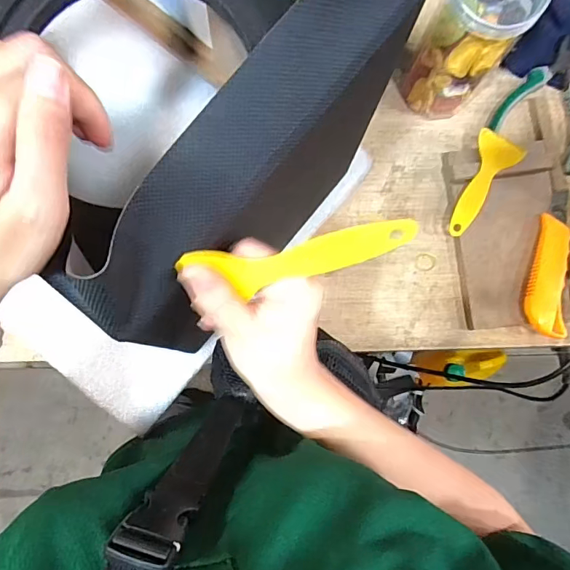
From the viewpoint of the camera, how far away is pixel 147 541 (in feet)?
0.616

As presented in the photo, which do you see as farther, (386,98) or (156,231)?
(386,98)

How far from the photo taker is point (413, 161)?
57.2cm

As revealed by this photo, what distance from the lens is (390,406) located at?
999 mm

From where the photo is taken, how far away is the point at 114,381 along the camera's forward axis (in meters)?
0.477

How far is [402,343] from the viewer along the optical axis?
1.751ft

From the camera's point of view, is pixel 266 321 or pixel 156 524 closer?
pixel 156 524

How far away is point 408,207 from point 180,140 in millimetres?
385

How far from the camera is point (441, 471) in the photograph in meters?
0.315

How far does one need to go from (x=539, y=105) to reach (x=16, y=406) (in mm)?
1364

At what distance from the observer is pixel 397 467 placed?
30.4 cm

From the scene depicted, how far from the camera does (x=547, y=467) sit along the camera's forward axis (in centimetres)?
138.5

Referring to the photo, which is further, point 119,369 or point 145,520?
point 119,369

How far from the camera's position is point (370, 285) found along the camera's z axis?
1.779 feet

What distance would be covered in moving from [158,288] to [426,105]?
0.455 meters

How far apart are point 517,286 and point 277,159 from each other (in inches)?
15.64

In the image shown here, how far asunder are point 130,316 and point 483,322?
423 mm

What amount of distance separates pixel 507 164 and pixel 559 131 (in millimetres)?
87

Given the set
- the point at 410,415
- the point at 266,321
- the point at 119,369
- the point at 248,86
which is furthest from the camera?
the point at 410,415

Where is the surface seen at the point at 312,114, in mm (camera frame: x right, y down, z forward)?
(13, -89, 258)

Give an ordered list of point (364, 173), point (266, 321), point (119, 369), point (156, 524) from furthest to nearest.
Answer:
point (364, 173)
point (119, 369)
point (266, 321)
point (156, 524)

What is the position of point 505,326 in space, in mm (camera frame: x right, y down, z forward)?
(250, 52, 541)

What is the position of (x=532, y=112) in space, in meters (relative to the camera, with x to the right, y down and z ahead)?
(0.286, -0.196, 0.585)
